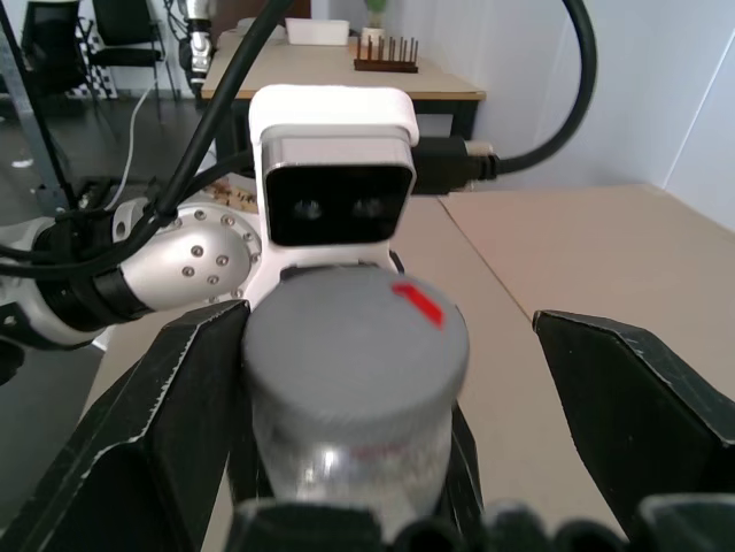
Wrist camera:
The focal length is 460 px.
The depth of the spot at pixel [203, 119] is 12.6 cm.
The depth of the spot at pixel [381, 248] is 14.7 cm.
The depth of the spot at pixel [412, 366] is 8.1 cm.
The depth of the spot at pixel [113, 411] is 6.0 cm.
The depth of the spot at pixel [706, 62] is 65.6 cm.
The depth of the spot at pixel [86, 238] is 22.4 cm.
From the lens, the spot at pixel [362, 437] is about 7.6 cm away.
